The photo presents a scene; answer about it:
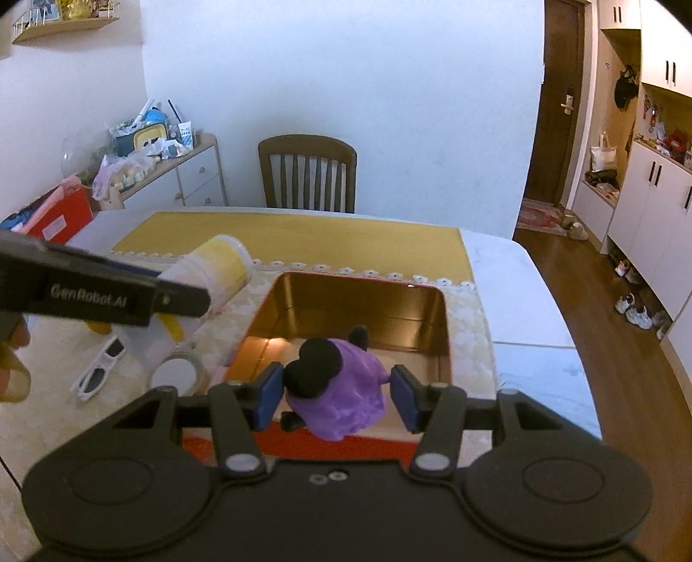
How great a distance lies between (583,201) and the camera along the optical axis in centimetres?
215.3

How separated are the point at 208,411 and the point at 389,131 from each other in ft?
3.998

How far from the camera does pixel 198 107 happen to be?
1101mm

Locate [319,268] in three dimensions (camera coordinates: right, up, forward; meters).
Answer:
(-0.030, 0.040, 0.471)

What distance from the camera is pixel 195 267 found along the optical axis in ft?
0.624

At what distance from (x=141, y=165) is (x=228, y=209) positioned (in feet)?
1.624

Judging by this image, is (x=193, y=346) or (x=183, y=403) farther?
(x=193, y=346)

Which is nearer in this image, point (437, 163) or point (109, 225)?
point (109, 225)

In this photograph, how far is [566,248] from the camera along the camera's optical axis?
2002 millimetres

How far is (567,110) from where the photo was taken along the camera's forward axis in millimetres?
1939

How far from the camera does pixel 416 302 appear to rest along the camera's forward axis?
1.152 ft

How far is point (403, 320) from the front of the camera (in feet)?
1.204

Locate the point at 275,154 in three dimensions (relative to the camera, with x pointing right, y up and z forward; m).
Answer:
(-0.256, 0.564, 1.177)

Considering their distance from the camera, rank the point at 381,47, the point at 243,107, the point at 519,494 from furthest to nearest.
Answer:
the point at 243,107 → the point at 381,47 → the point at 519,494

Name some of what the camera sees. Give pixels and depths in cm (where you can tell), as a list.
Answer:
- wooden chair (308, 172): 120.0 cm
- tape ring (177, 374)
- red tin box (445, 341): 29.0 cm
- cluttered sideboard (172, 172): 95.1 cm

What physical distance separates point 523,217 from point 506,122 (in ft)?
5.298

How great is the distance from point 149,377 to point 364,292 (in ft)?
0.848

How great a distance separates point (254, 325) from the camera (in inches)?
11.77
